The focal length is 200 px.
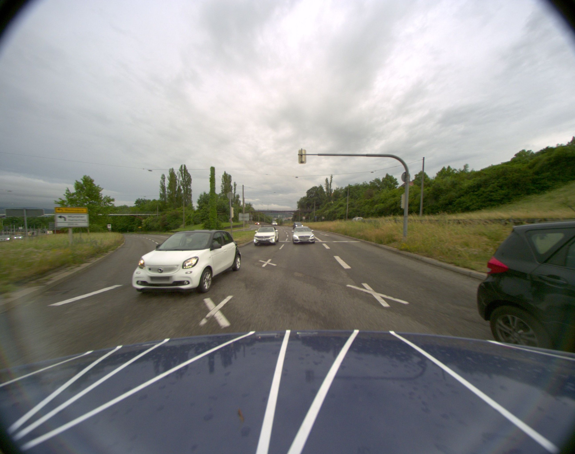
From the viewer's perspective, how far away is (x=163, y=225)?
65.1 m

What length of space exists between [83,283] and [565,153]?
140ft

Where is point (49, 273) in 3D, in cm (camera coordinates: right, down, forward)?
(-795, 148, 670)

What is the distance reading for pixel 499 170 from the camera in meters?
30.8

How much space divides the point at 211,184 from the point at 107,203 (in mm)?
19209

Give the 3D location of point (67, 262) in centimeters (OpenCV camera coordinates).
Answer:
(-798, 119, 730)

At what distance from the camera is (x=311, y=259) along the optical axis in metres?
10.3

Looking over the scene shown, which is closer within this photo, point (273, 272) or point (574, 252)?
point (574, 252)

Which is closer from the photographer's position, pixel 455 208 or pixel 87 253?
pixel 87 253

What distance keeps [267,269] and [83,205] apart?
143ft

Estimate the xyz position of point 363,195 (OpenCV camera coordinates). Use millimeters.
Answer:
(28304, -12976, 76906)

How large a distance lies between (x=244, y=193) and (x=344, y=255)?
51090 millimetres

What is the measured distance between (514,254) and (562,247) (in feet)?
1.39

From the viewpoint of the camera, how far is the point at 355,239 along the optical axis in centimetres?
1910

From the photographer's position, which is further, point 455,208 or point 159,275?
point 455,208

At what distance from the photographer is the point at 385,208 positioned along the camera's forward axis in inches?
1950

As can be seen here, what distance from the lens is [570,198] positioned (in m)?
19.1

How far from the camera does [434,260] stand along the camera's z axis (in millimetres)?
7994

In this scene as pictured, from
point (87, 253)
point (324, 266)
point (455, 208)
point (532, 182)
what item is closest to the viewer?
point (324, 266)

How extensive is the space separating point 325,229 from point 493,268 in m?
33.7

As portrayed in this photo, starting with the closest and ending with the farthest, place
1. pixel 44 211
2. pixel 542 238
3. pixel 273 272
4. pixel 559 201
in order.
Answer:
pixel 542 238
pixel 273 272
pixel 44 211
pixel 559 201

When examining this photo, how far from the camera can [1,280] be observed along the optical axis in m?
5.11

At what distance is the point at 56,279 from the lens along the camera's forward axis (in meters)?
6.48
